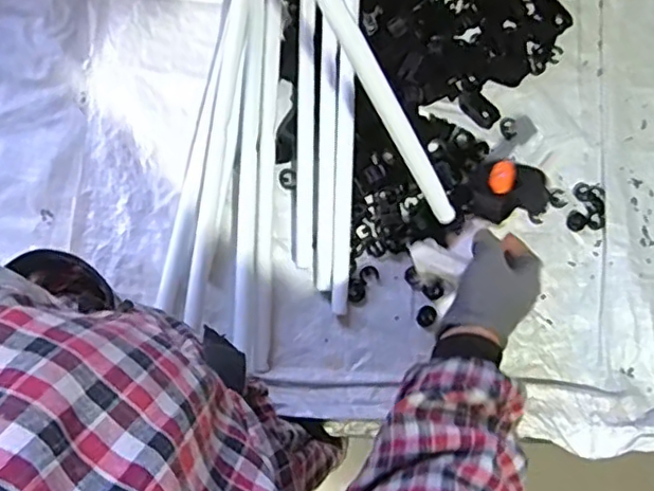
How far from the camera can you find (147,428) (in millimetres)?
218

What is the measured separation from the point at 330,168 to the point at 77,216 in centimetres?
24.9

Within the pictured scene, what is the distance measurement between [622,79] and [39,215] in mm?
643

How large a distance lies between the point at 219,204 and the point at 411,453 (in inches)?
12.73

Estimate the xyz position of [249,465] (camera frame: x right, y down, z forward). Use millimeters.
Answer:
(-32, 91, 266)

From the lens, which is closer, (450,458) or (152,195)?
(450,458)

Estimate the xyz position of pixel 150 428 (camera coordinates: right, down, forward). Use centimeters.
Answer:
(-6.0, 6.2, 21.8)

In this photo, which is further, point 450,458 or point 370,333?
point 370,333

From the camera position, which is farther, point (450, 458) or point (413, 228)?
point (413, 228)

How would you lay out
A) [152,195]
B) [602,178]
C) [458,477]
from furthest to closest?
[602,178]
[152,195]
[458,477]

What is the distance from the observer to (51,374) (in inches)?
8.37

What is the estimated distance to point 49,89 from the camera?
2.082 feet

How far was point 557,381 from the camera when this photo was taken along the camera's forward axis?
65.4 cm

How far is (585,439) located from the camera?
0.63 metres

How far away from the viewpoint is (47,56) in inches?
25.01

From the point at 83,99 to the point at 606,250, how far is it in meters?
0.57

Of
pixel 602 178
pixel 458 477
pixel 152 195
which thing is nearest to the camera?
pixel 458 477

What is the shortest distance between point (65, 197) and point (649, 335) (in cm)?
60.8

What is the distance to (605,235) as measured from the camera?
69.6 centimetres

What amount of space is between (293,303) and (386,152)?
188 millimetres

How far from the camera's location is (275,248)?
0.65m

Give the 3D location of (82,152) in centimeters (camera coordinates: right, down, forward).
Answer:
(-23.8, -9.0, 62.5)

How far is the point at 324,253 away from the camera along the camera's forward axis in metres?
0.64
